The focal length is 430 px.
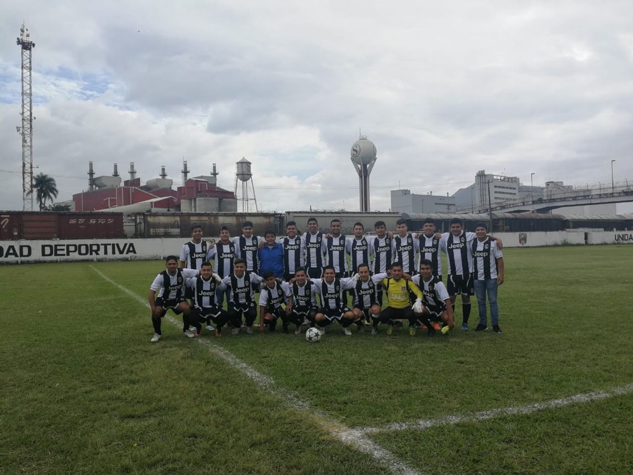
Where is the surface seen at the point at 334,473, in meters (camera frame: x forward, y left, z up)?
(2.84, -0.12, -1.57)

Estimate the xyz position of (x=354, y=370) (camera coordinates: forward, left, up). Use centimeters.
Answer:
(495, -44, -154)

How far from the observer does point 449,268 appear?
23.7ft

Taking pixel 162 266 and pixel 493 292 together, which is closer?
pixel 493 292

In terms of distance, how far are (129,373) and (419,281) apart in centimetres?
450

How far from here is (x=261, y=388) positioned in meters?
4.39

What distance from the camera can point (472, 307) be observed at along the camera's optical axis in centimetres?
931

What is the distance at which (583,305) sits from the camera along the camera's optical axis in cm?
880

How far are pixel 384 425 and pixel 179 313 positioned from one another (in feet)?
14.1

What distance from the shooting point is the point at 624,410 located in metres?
3.70

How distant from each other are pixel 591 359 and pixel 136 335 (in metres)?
6.43

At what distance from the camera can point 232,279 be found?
716 centimetres

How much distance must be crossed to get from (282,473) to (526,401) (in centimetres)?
244

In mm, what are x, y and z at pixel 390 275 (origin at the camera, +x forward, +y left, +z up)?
(7070, -1221, -634)

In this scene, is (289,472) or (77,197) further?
(77,197)

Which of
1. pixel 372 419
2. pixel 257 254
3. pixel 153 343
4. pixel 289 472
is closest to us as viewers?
pixel 289 472

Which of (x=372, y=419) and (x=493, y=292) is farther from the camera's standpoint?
(x=493, y=292)

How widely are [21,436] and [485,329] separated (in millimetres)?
6228

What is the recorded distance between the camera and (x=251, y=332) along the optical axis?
7027 mm

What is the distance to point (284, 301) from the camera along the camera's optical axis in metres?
7.19

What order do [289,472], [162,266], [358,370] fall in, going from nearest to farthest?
[289,472], [358,370], [162,266]

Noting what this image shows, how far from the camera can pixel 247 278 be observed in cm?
719

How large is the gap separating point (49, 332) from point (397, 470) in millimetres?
6436
